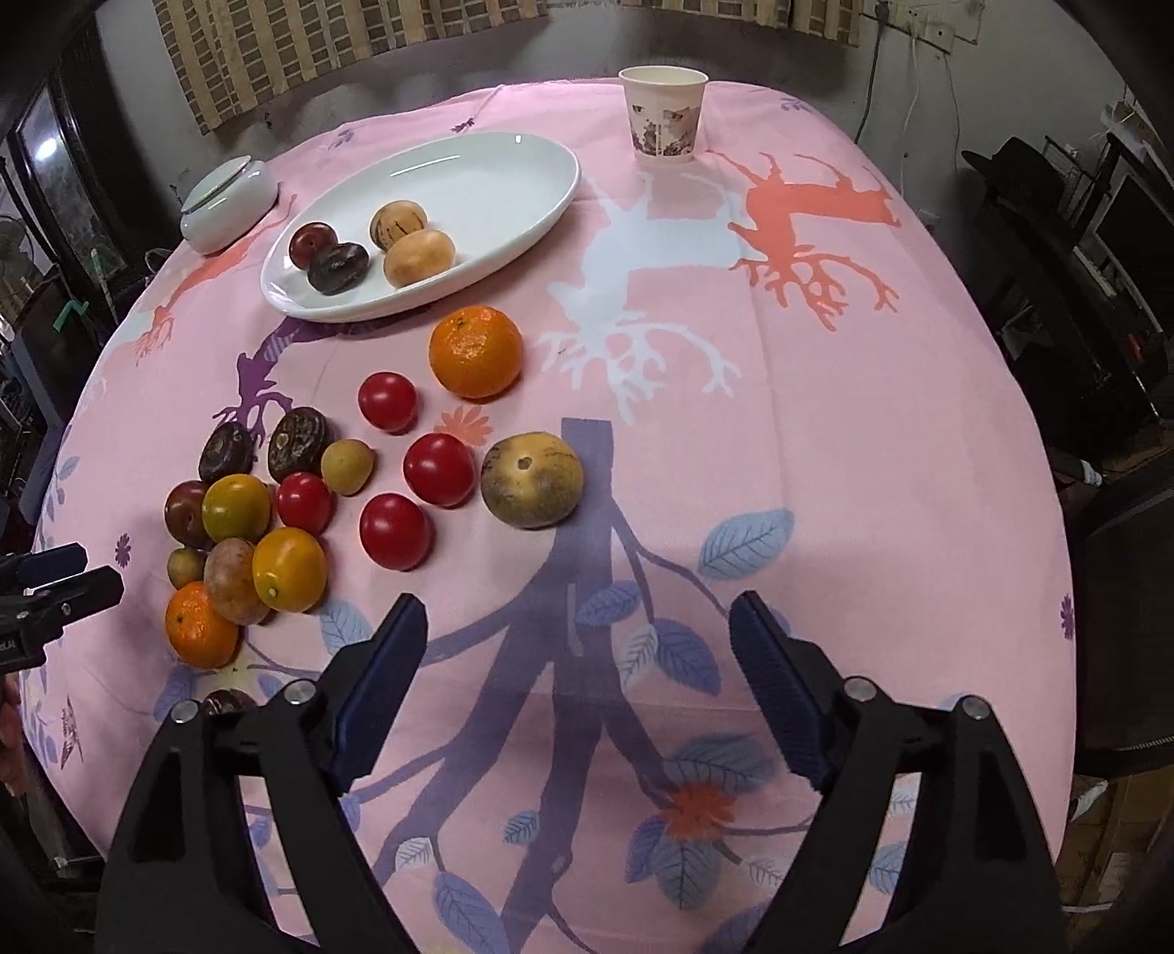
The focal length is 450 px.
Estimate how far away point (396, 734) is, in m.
0.156
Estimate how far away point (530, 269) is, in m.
0.262
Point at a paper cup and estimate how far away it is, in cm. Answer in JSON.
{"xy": [662, 114], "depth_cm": 26.5}
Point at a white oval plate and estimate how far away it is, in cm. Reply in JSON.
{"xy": [513, 191], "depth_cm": 30.5}
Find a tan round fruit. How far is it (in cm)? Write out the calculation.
Location: (531, 478)
Opposite edges: (480, 481), (584, 481)
Size in pixels = 584 - 480 = 104 px
Physical size ~ 4.1 cm
Distance = focal length * physical size / size in pixels = 450 * 4.1 / 104 = 17.7 cm
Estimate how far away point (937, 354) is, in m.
0.199
